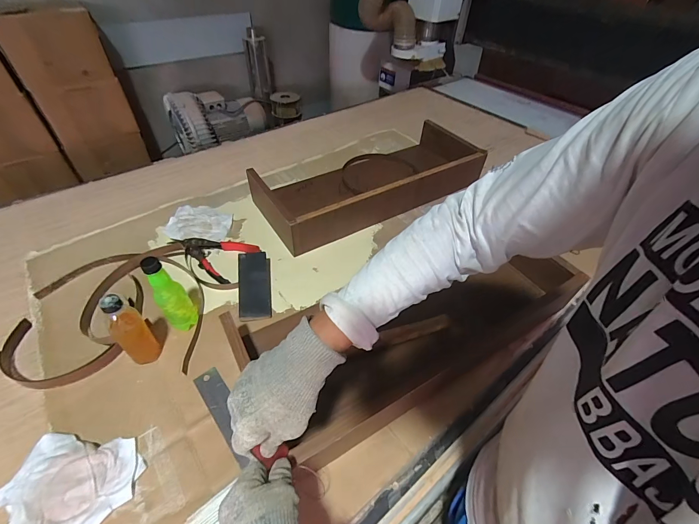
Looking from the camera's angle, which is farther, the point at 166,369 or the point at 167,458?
the point at 166,369

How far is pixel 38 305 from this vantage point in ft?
2.388

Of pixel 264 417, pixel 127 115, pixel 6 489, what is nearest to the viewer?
pixel 264 417

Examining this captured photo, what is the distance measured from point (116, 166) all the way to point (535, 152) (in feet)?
6.476

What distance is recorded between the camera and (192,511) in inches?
19.60

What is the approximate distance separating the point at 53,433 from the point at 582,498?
2.433ft

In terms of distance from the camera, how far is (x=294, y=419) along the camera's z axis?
1.062 feet

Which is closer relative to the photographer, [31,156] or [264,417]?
[264,417]

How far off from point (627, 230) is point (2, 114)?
79.16 inches

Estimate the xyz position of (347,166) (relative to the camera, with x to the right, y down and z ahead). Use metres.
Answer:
(-0.006, -0.329, 1.132)

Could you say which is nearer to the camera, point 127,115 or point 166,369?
point 166,369

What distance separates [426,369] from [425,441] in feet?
0.429

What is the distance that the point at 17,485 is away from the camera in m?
0.497

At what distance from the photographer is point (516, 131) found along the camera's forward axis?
1394mm

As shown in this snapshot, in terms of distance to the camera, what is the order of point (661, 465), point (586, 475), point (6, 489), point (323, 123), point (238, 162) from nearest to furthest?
point (661, 465), point (586, 475), point (6, 489), point (238, 162), point (323, 123)

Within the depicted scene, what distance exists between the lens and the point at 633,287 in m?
0.220

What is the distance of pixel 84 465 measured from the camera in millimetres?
510

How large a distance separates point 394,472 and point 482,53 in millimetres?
2013

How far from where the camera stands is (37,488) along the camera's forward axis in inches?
19.34

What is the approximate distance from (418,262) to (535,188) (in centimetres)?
13.4

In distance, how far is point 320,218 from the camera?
83.9cm

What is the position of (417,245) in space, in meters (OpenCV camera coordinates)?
(0.076, -0.018, 0.368)

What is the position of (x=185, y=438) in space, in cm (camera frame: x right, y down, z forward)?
(-28.0, 30.1, 56.2)
